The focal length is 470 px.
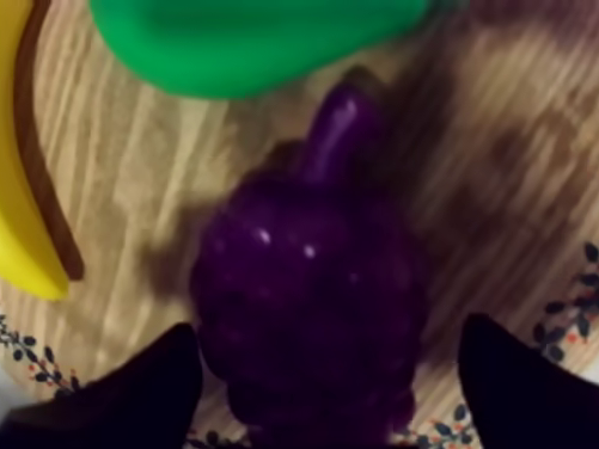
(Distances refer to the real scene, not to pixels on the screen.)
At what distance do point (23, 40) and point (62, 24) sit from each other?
19 millimetres

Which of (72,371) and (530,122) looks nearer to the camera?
(530,122)

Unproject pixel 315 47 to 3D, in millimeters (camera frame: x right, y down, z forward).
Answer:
(3, -39, 97)

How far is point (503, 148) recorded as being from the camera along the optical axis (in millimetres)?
130

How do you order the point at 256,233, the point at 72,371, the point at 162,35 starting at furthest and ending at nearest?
the point at 72,371 > the point at 256,233 > the point at 162,35

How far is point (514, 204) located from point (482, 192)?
0.037 ft

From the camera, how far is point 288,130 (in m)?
0.137

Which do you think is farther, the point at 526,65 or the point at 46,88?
the point at 46,88

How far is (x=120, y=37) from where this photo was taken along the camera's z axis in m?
0.094

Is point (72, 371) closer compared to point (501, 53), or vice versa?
point (501, 53)

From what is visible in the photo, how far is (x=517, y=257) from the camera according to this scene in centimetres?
13.6

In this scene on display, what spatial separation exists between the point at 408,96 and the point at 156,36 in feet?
0.242

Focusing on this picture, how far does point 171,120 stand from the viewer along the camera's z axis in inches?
5.50

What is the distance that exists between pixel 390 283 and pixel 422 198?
0.117ft

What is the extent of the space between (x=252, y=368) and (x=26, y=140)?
0.114 metres

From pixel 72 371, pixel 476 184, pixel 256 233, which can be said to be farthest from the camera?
pixel 72 371

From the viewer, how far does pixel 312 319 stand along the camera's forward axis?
0.374 ft

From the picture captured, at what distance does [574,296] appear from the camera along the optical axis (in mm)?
134

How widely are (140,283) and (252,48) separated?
0.096 metres

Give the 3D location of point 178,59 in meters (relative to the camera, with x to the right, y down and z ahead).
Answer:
(-0.027, -0.036, 0.095)

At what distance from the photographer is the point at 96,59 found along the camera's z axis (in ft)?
0.449

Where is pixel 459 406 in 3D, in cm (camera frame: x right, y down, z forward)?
(5.6, 6.6, 15.0)

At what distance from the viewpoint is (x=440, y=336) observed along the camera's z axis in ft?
0.482
